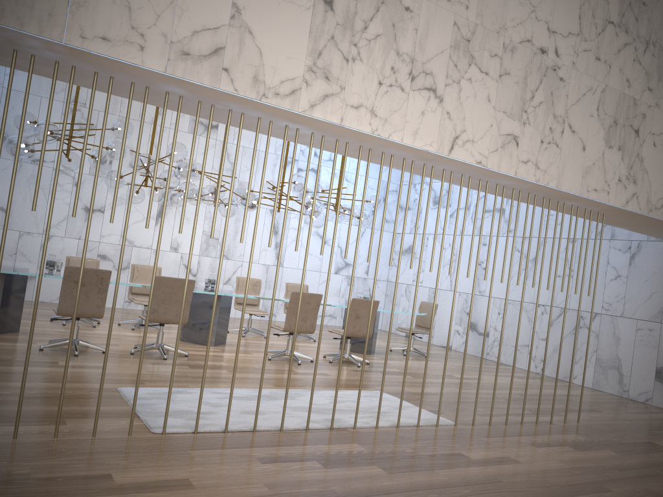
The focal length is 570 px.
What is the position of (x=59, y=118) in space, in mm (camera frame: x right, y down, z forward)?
(-5077, -2421, 10707)

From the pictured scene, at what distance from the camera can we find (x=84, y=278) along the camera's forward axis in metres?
6.49

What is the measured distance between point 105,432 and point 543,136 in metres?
4.73

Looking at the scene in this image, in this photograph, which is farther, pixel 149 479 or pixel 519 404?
pixel 519 404

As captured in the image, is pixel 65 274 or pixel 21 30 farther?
pixel 65 274

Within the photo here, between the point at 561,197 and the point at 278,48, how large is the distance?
12.1 feet

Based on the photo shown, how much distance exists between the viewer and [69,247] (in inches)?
428

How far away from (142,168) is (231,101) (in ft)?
11.6

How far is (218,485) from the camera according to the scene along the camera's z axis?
3.40 metres

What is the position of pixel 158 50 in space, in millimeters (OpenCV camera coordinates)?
(-1141, -1307, 3781)

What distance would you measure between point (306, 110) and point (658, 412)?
6962 millimetres

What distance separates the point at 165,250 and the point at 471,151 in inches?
320

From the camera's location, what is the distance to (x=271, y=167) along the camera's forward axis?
12945 millimetres

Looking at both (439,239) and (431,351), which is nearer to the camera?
(431,351)

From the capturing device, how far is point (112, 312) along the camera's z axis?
3960 mm

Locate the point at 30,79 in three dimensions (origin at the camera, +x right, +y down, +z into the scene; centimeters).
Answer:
(-191, -107, 364)

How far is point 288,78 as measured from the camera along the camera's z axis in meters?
4.27

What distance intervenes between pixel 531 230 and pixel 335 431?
297 centimetres

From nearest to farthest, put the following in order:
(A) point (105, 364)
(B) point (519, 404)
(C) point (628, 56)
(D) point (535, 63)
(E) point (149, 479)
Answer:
(E) point (149, 479) → (A) point (105, 364) → (D) point (535, 63) → (C) point (628, 56) → (B) point (519, 404)

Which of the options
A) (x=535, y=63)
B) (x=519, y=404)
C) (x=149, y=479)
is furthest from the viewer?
(x=519, y=404)

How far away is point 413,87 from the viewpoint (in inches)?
192

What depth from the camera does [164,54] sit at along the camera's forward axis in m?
3.80

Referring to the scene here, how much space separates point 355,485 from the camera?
371cm
